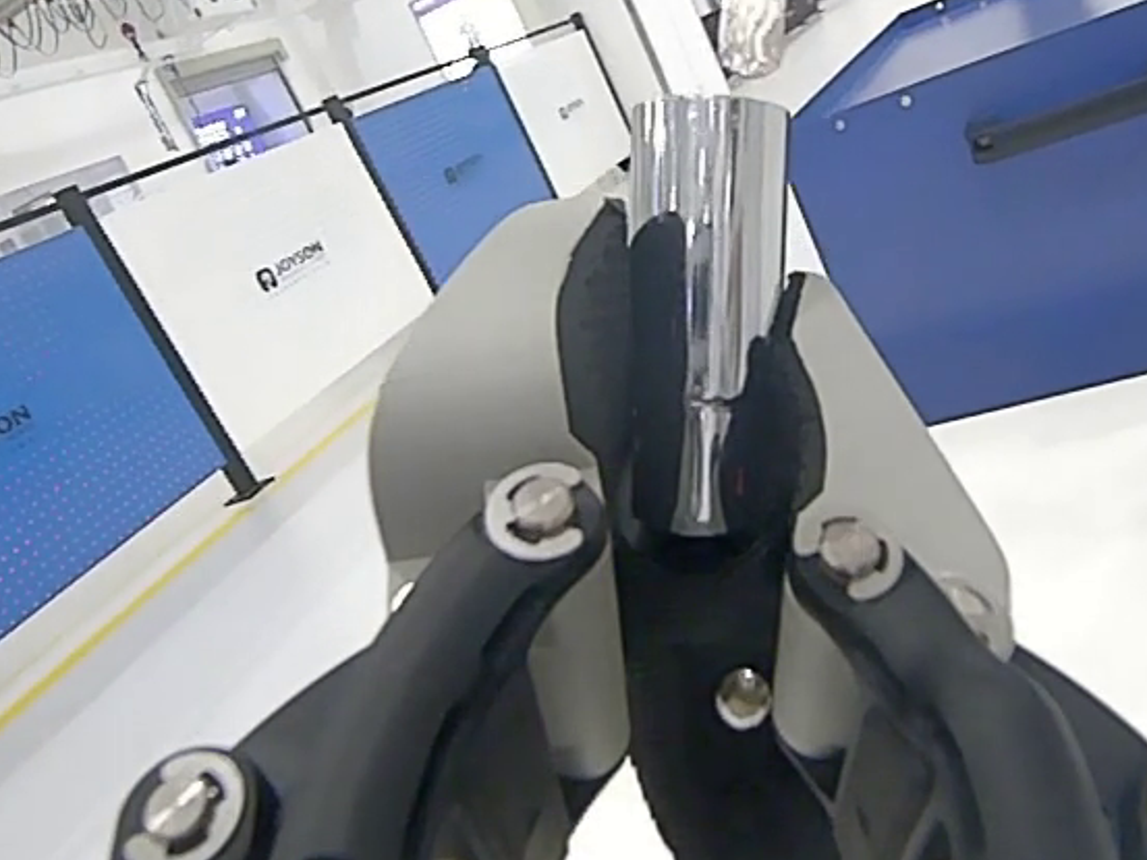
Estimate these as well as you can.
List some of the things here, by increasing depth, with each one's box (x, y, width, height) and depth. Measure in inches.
1. white partition panel: [106, 126, 323, 320]; 153.7 in
2. blue partition panel: [353, 62, 199, 224]; 202.6 in
3. white partition panel: [494, 29, 134, 168]; 247.2 in

